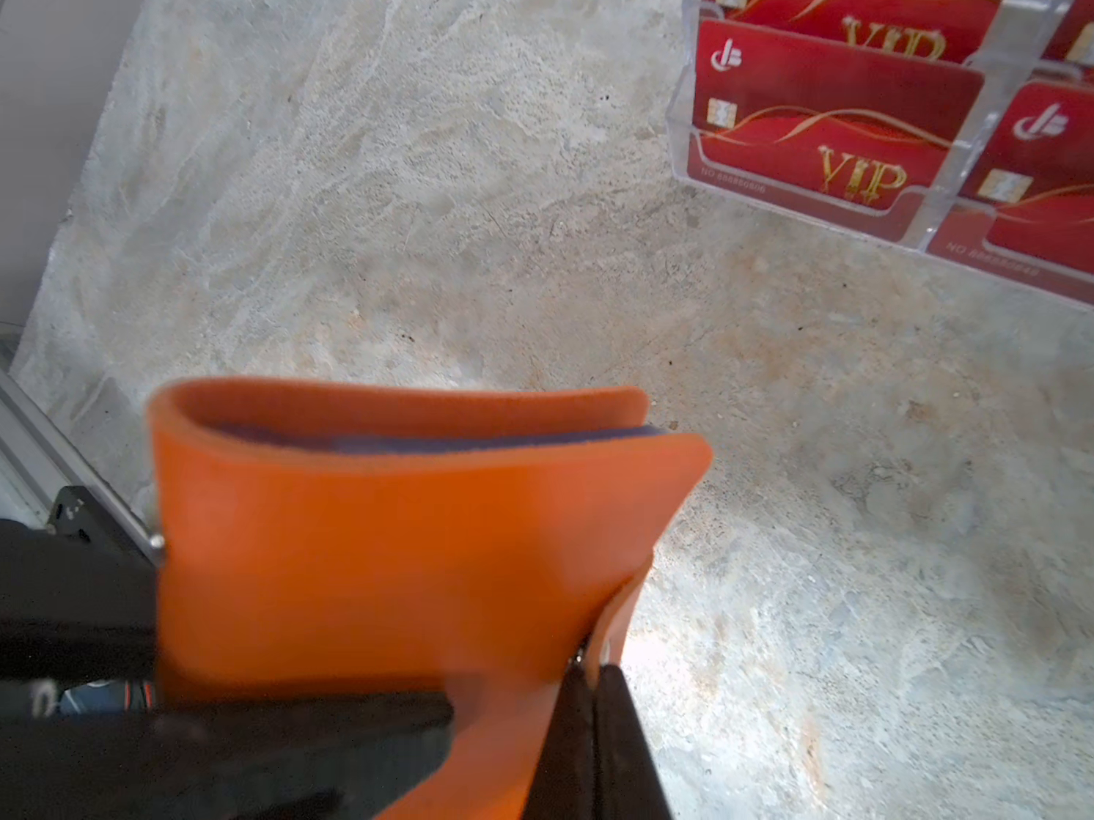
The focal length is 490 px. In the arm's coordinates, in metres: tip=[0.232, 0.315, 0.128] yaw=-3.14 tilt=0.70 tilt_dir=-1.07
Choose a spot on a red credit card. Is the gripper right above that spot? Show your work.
Red credit card: pixel (836, 119)
Going straight down, the gripper lands at: (684, 583)
Gap right in the image: about 0.060 m
Gap up in the image: about 0.150 m
Image right, in the arm's axes = (cos(yaw), sin(yaw)) = (cos(-3.14), sin(-3.14)) = (-1.000, -0.002)
Image up, in the arm's axes = (-sin(yaw), cos(yaw)) = (0.002, -1.000)
Move = gap right * image right + gap up * image up = 0.060 * (-1.000, -0.002) + 0.150 * (0.002, -1.000) = (-0.060, -0.150) m
New position = tip + move = (0.232, 0.315) + (-0.060, -0.150) = (0.172, 0.165) m
Distance to move = sqrt((-0.060)^2 + (-0.150)^2) = 0.162 m
Lined up (within 0.02 m)? 0.162 >= 0.02, so no
